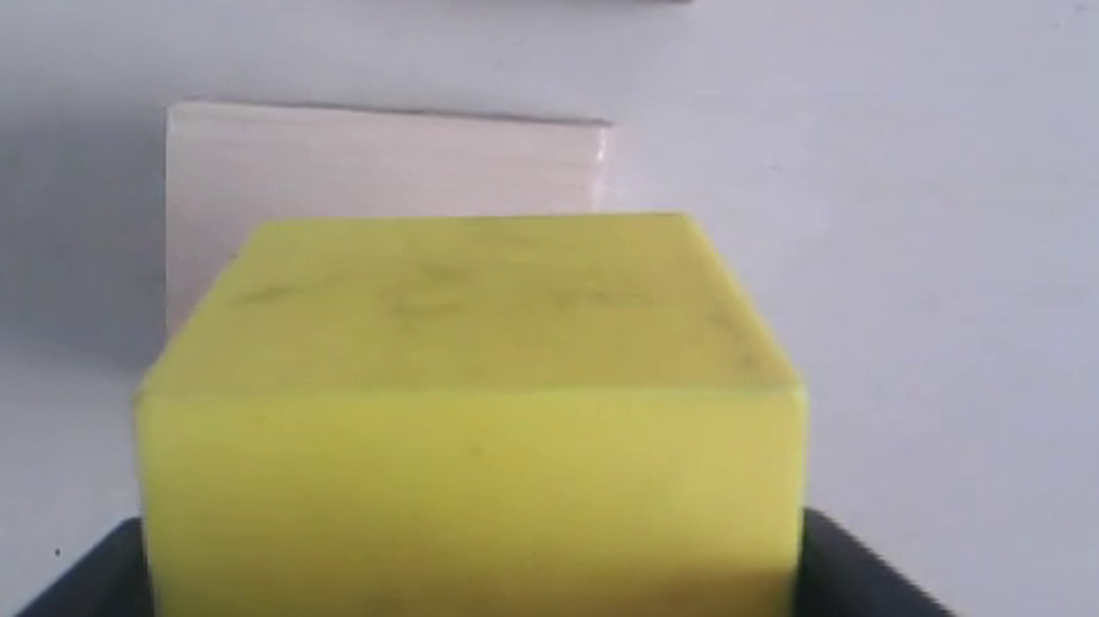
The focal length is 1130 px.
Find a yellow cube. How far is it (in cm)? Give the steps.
Pixel: (473, 466)
Opposite edges: (148, 546), (798, 546)
Apparent size = 798 − 148 = 650 px
Physical size ≈ 5.4 cm
Depth = focal length × physical size / apparent size = 1130 × 5.4 / 650 = 9.4 cm
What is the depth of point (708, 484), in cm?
9.3
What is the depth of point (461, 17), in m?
0.28
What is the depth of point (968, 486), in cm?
27.2
